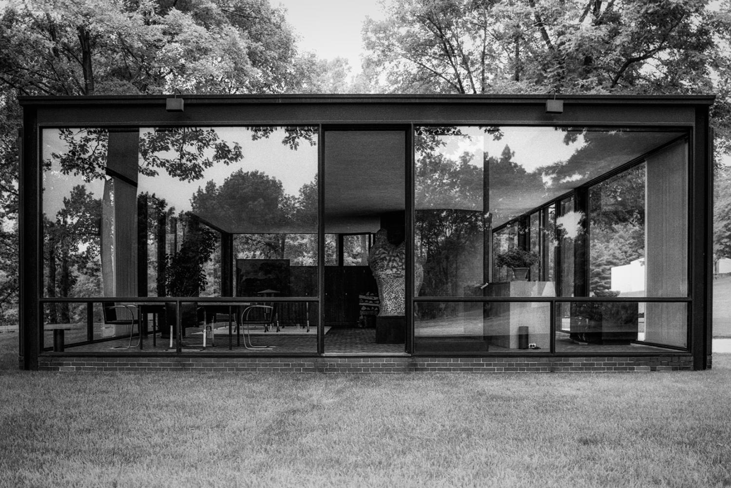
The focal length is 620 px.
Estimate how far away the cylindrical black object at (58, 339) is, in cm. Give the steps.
Endpoints: (58, 328), (58, 352)
True span ≈ 26.4 cm
Span in pixels = 352 − 328 = 24 px
Depth = focal length × true span ÷ span in pixels = 620 × 26.4 ÷ 24 = 682.0 cm
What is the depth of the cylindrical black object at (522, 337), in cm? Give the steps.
Endpoints: (523, 325), (523, 349)
True span ≈ 26.3 cm
Span in pixels = 349 − 325 = 24 px
Depth = focal length × true span ÷ span in pixels = 620 × 26.3 ÷ 24 = 679.4 cm
